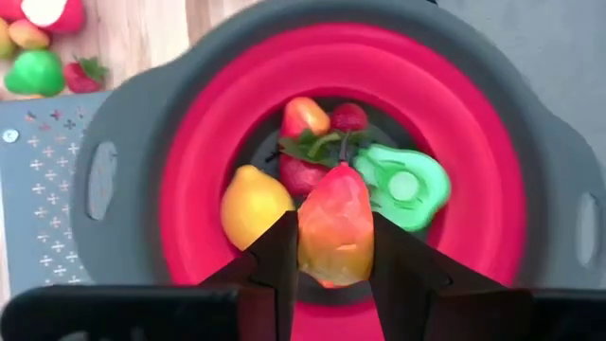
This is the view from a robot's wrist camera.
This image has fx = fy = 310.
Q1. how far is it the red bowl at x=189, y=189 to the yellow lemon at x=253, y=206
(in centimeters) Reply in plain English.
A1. Measured point to point, the red bowl at x=189, y=189 and the yellow lemon at x=253, y=206 are 3.5 cm apart.

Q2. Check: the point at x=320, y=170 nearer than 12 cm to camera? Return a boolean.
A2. false

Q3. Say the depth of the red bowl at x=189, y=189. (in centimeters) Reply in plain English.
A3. Seen from the camera, the red bowl at x=189, y=189 lies at a depth of 16.0 cm.

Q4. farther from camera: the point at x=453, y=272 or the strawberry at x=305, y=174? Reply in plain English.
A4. Looking at the point at x=453, y=272 and the strawberry at x=305, y=174, the one further back is the strawberry at x=305, y=174.

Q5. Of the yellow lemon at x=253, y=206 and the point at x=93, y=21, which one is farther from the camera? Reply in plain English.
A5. Of the point at x=93, y=21 and the yellow lemon at x=253, y=206, the more remote from the camera is the point at x=93, y=21.

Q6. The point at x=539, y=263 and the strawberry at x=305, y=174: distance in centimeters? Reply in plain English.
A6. Going straight from the point at x=539, y=263 to the strawberry at x=305, y=174 covers 12.7 cm.

